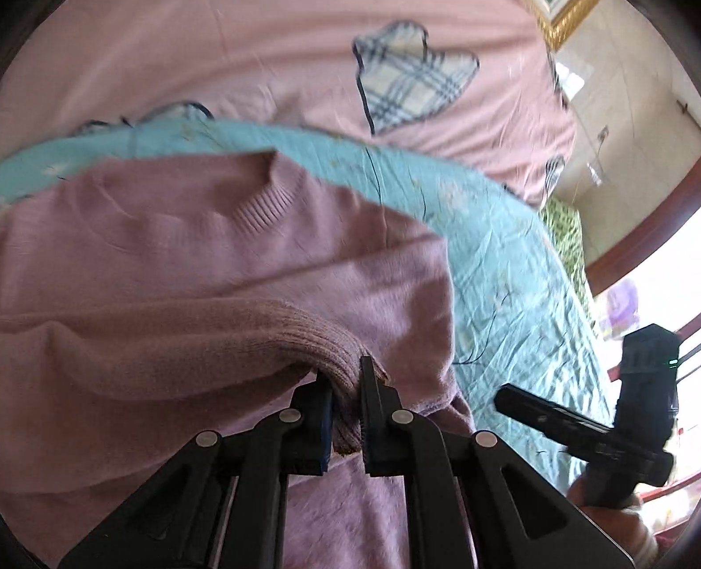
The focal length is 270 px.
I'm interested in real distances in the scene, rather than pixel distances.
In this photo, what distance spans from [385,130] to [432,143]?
8.8cm

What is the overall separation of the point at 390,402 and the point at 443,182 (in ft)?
1.153

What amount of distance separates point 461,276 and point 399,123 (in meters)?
0.212

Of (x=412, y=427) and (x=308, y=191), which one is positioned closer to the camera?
(x=412, y=427)

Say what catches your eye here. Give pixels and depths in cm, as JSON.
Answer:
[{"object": "pink sweater", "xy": [184, 244], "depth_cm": 16.9}, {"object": "ribbed sleeve cuff", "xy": [334, 346], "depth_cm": 10.6}]

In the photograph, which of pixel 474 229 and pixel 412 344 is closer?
pixel 412 344

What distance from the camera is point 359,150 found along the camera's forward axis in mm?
299

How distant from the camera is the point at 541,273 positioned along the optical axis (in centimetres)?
42.4

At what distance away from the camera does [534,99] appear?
0.333 meters

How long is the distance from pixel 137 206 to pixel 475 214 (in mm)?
412

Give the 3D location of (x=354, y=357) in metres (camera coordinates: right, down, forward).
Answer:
(0.002, 0.029, 0.107)

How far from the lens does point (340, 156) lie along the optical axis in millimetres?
280

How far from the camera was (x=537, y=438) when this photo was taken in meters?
0.255

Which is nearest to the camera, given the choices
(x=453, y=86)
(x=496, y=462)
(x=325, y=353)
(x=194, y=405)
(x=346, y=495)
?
(x=496, y=462)

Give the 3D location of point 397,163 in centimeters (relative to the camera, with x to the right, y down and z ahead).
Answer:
(6.0, -15.4, 32.2)

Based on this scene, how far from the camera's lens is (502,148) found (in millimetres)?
408

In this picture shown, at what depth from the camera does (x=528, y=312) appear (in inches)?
13.81

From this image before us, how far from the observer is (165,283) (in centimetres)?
15.2
